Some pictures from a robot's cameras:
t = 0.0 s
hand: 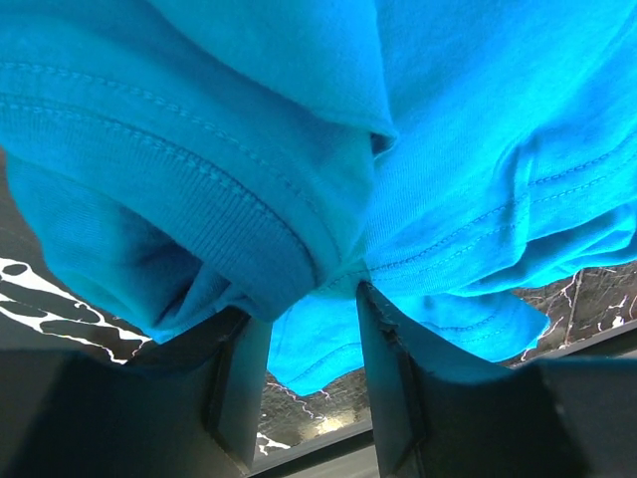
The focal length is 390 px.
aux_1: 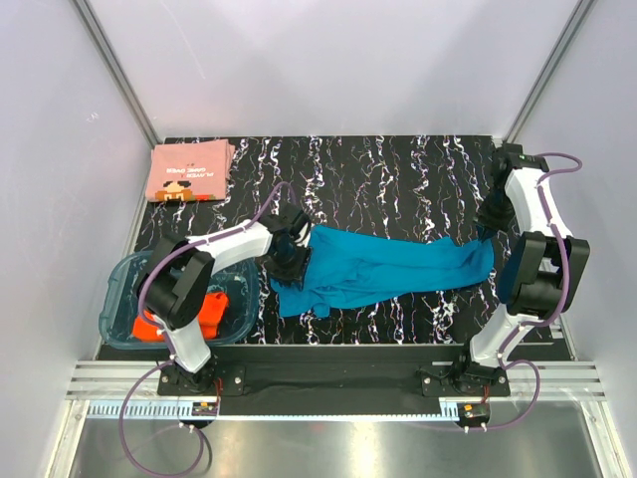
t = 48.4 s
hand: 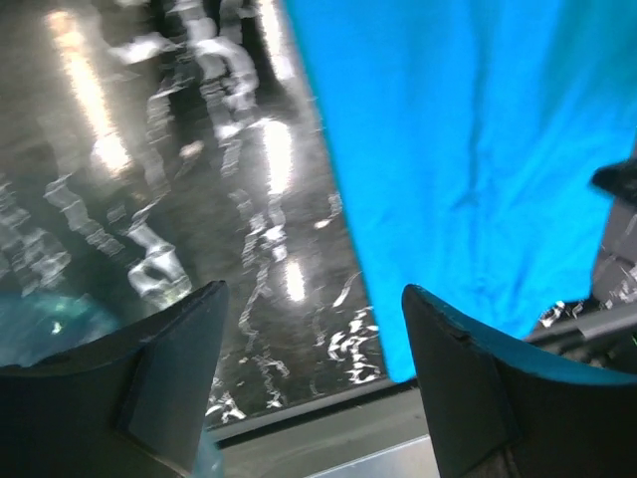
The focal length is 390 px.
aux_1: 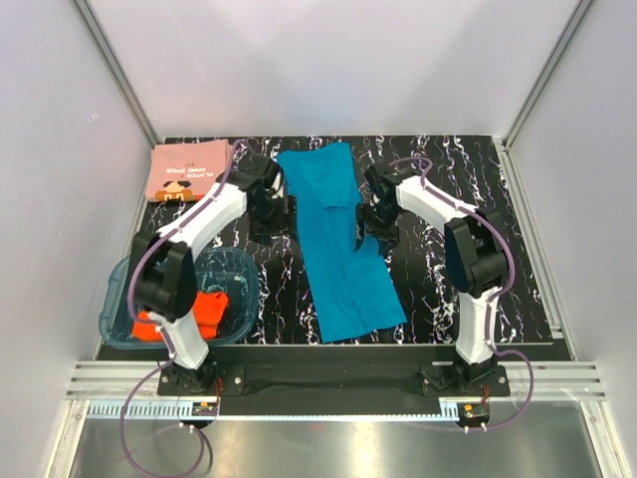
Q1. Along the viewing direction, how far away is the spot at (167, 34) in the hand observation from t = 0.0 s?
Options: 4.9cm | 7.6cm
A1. 7.6cm

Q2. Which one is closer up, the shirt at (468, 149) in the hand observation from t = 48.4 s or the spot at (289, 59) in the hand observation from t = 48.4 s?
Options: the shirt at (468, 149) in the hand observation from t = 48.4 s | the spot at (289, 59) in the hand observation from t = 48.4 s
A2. the spot at (289, 59) in the hand observation from t = 48.4 s

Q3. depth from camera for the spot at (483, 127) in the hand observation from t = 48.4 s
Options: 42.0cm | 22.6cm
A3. 22.6cm

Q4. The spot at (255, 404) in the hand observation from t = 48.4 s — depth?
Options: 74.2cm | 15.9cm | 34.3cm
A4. 34.3cm

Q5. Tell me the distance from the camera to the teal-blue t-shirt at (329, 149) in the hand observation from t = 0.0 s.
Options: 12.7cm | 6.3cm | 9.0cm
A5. 9.0cm

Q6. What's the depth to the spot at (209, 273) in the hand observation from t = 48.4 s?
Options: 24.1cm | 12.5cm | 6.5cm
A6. 24.1cm

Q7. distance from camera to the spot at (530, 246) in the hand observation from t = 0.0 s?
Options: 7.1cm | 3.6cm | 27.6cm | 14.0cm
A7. 14.0cm

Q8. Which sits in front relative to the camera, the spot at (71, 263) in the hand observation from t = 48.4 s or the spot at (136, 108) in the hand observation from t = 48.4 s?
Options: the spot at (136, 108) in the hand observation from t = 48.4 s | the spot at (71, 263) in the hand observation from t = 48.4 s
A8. the spot at (136, 108) in the hand observation from t = 48.4 s

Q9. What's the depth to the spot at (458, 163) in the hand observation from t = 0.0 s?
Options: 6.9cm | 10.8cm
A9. 10.8cm

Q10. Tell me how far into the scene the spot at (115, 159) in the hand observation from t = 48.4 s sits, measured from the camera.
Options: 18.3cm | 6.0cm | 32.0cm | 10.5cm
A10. 18.3cm

